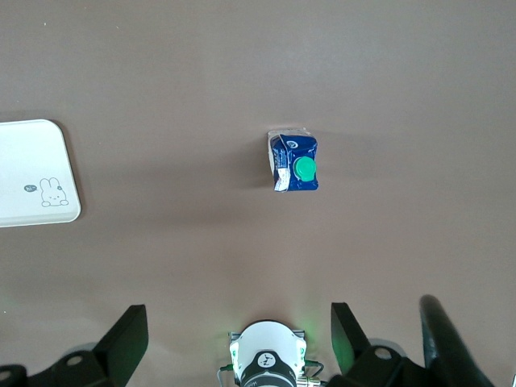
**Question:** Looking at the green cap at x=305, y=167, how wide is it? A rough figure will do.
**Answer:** around 0.03 m

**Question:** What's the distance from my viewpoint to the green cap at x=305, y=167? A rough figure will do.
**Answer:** around 0.44 m

